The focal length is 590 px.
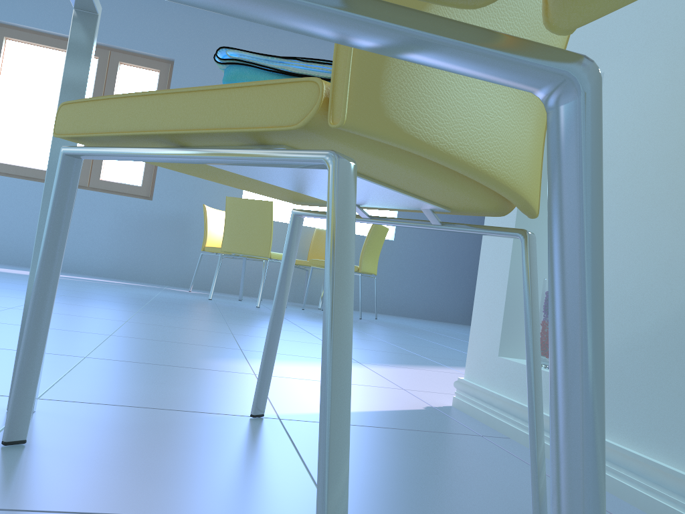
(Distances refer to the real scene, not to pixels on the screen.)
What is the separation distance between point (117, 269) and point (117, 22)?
2.12 m

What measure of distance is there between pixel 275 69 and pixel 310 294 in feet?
16.2

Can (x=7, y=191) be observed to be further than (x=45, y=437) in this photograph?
Yes

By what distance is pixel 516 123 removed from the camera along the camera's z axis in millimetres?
578

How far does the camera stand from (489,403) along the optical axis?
1.12 metres

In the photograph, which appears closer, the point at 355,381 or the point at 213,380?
the point at 213,380

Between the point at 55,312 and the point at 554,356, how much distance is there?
6.58ft

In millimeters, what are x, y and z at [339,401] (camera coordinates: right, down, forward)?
(-2, 93, 383)

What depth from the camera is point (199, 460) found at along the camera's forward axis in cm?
68

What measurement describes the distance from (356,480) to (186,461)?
20 cm

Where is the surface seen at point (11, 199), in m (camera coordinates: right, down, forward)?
(-2.73, -0.47, 4.88)

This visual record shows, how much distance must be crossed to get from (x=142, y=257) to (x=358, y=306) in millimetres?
1990

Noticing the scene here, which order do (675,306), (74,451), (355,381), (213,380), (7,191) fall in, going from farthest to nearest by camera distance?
(7,191), (355,381), (213,380), (675,306), (74,451)

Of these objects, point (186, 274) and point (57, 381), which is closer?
point (57, 381)

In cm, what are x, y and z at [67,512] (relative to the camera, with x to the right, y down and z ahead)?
(-23, 22, 50)

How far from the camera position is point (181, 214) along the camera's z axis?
5.21 m

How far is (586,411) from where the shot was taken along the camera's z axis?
205 mm

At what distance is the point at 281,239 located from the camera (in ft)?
17.8

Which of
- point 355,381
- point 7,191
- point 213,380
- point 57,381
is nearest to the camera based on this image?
point 57,381

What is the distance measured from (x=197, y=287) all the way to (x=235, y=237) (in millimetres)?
1451

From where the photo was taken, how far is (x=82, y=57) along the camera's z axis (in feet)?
2.61

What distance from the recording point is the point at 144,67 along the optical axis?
17.1 ft

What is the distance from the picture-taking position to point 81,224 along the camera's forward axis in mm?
5009
